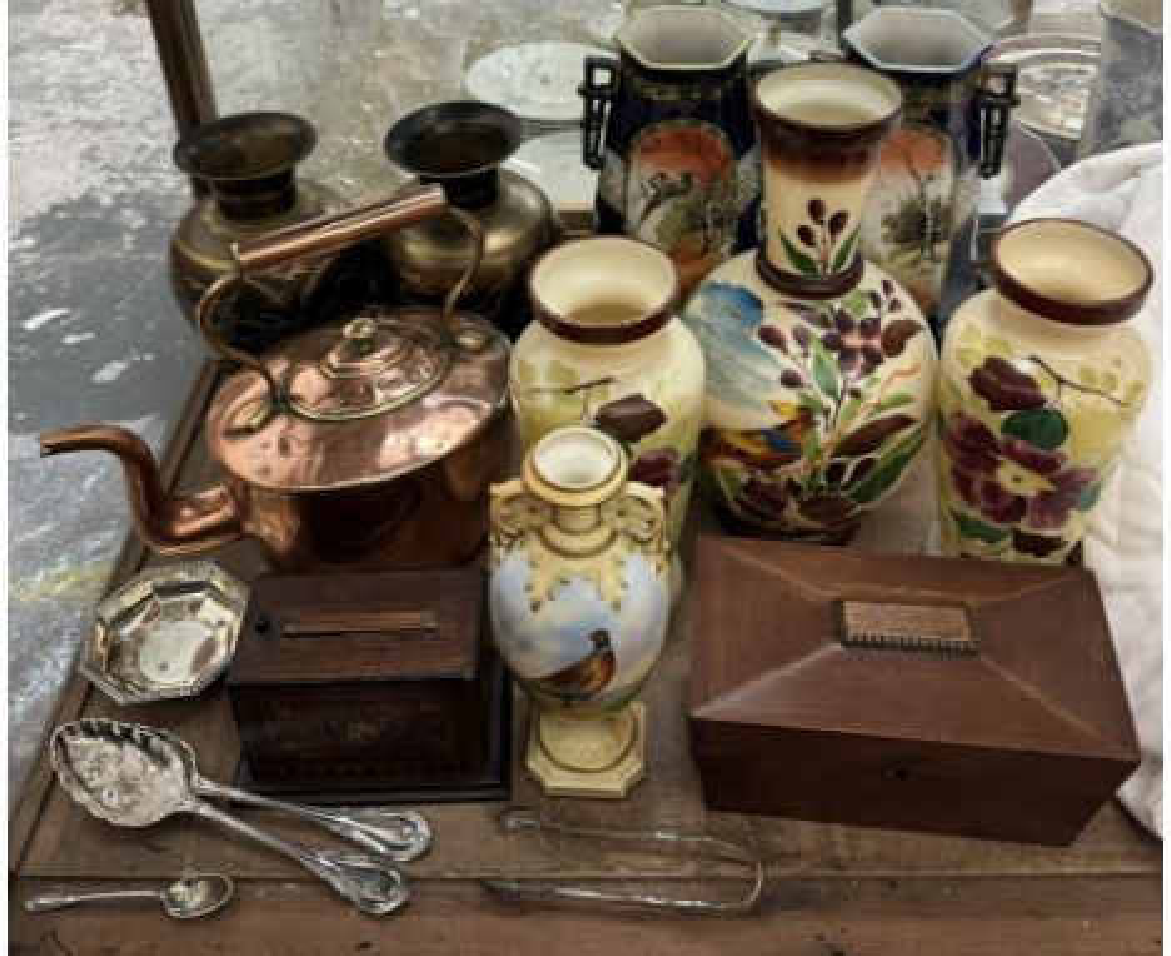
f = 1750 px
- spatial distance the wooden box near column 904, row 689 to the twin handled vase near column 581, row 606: 20.6 centimetres.
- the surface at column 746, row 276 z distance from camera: 119.3 centimetres.
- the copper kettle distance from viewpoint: 119.1 centimetres.
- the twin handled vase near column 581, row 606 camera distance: 104.2 centimetres.
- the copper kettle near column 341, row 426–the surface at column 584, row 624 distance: 25.2 centimetres.
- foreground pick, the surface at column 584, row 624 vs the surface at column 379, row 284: The surface at column 584, row 624.
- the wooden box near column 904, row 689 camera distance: 106.8 centimetres.
